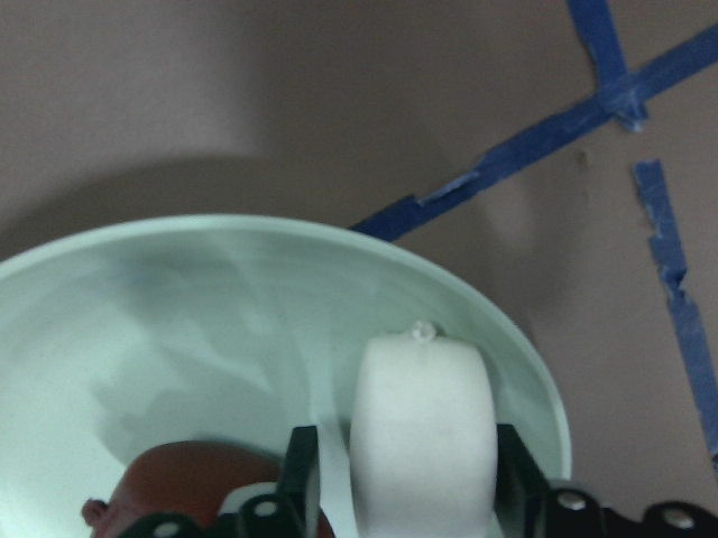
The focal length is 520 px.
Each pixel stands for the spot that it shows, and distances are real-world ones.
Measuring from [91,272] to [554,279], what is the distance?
5.13 inches

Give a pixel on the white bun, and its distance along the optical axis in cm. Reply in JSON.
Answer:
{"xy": [423, 420], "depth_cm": 12.6}

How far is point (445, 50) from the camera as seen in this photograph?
130 mm

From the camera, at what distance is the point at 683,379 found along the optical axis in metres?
0.188

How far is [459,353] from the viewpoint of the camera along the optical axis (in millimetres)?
136

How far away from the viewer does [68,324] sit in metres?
0.136

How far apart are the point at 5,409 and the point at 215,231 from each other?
8.7 centimetres

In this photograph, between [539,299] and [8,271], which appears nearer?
[8,271]

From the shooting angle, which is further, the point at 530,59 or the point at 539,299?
the point at 539,299

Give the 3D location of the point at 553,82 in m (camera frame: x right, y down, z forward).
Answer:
(0.051, -0.050, 0.138)

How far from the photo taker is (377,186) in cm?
14.2

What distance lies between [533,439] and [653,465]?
0.271ft

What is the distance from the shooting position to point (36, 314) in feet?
0.423

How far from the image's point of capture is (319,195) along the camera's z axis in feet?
0.460

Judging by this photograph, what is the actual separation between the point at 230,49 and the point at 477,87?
0.062 metres

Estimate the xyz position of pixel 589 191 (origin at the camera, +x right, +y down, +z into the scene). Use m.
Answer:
(0.067, -0.023, 0.152)

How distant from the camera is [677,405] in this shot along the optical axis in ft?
0.634
